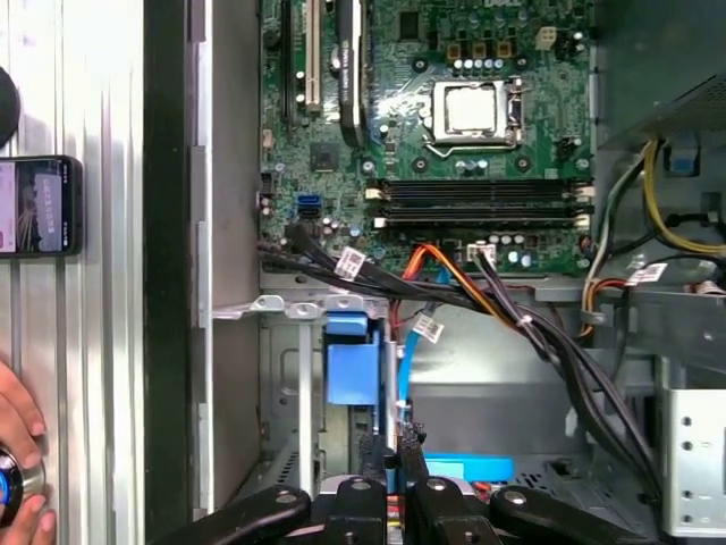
which is deeper pixel x=16, y=315 or pixel x=667, y=424
[a] pixel x=16, y=315
[b] pixel x=667, y=424
[a]
How far away from the viewer does pixel x=419, y=521 sit?
[a] 1.9 inches
[b] 4.0 inches
[c] 0.9 inches
[b]
Please identify which of pixel x=399, y=192 and pixel x=356, y=444 is nearest the camera.
[a] pixel x=356, y=444
[b] pixel x=399, y=192
[a]
What's the camera depth reading for pixel x=441, y=187?
[a] 12.7 inches
[b] 24.1 inches
[a]
Tell me how far into the scene pixel x=339, y=194 sits, measured from the camera.
[a] 8.4 inches
[b] 13.2 inches
[c] 5.3 inches
[d] 3.4 inches
[b]
How far would I have to move to get from pixel x=667, y=424 to pixel x=399, y=192 in a straight line?
[a] 12.0 inches
[b] 5.7 inches
[c] 8.2 inches
[c]
